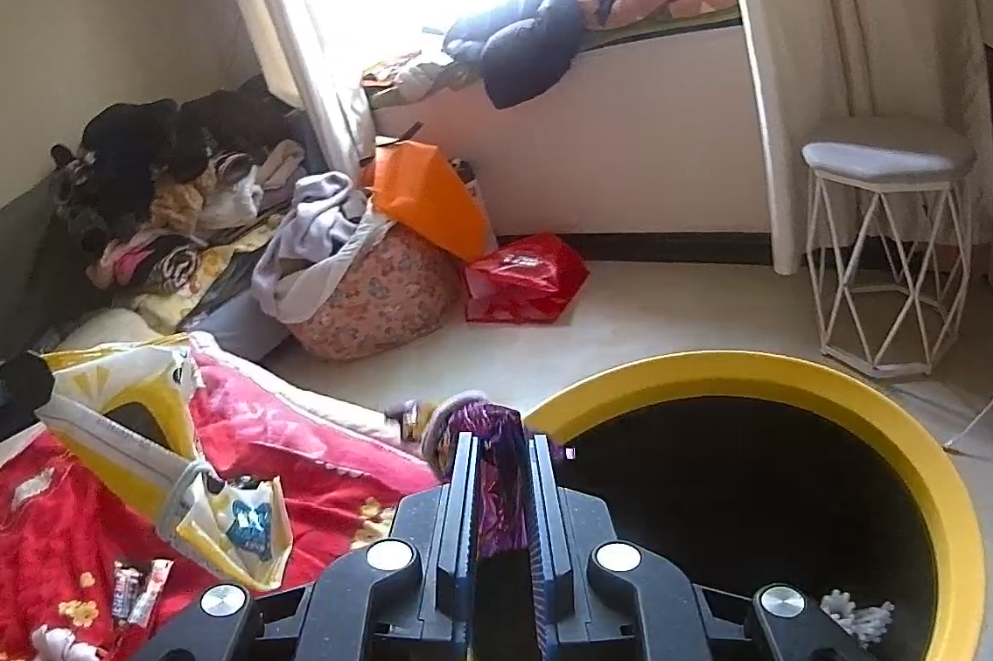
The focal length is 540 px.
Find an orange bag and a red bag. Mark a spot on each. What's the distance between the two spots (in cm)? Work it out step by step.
Orange bag: at (416, 185), depth ~ 149.0 cm
Red bag: at (527, 280), depth ~ 148.2 cm
Difference across the image ~ 41.9 cm
Depth difference = 149.0 - 148.2 = 0.8 cm
Straight-line distance = sqrt(difference across the image**2 + depth difference**2) = sqrt(41.9**2 + 0.8**2) = 41.9 cm
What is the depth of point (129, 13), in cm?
181.7
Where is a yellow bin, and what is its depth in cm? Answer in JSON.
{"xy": [779, 449], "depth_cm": 28.4}
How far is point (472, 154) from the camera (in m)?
1.68
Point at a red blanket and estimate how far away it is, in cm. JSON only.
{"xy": [347, 477], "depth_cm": 36.3}
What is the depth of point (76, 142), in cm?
174.1
